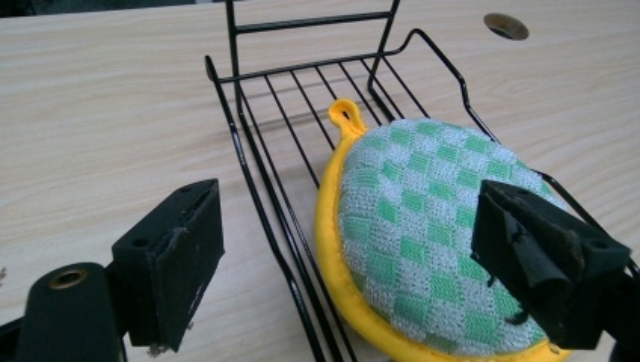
The z-distance from the camera to the spot at (32, 139) is 199mm.
Relative to the camera, the spot at (409, 80) sits at a depth of 278mm.
The spot at (578, 296) has a depth from the camera of 62mm.
In camera coordinates, the spot at (412, 47) has a depth of 305mm.
